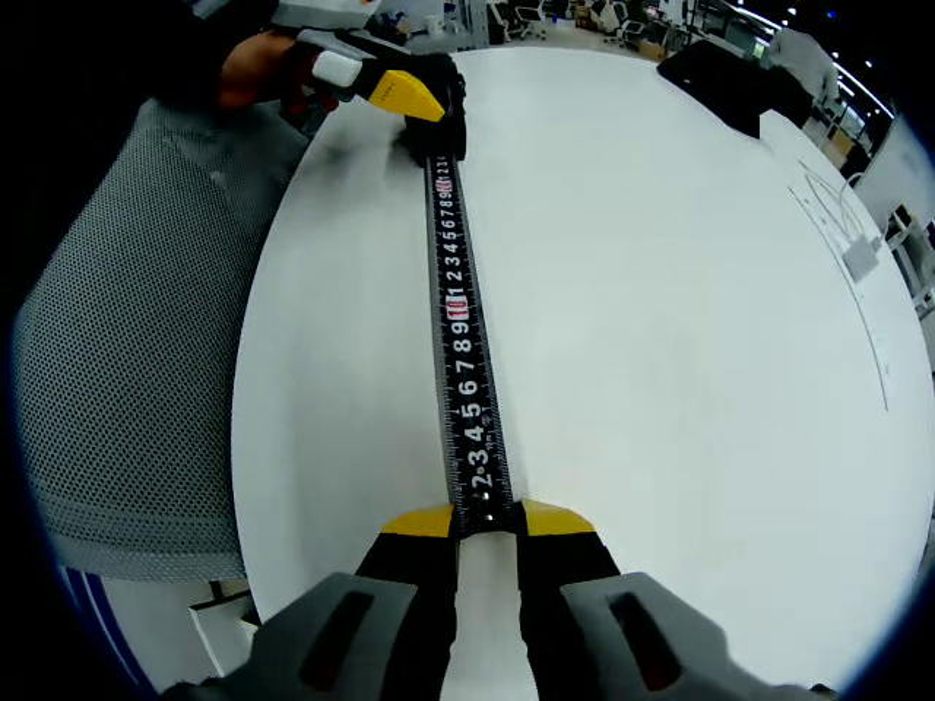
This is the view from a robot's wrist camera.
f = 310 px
To fit around the black tape measure, the fingers should spread 2.3 centimetres.
